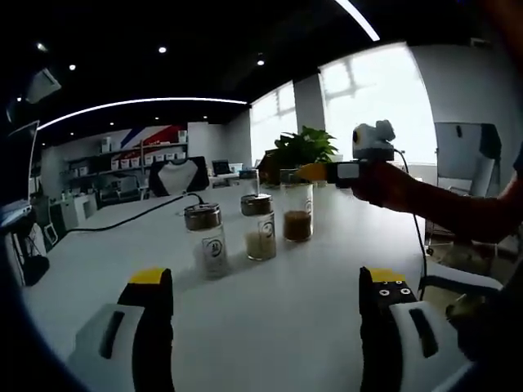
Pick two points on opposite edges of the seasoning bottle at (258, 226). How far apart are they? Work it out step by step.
Real span ≈ 3.8 cm
Endpoints: (245, 228), (274, 225)
Span in pixels = √((274 − 245)² + (228 − 225)²) = 29 px
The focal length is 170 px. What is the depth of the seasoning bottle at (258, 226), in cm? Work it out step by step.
Depth = focal length × real span / span in pixels = 170 × 3.8 / 29 = 22.3 cm
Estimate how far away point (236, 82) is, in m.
3.15
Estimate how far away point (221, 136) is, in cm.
523.3
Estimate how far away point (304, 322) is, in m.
0.11
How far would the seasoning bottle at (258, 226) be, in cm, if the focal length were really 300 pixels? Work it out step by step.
Depth = focal length × real span / span in pixels = 300 × 3.8 / 29 = 39.3 cm
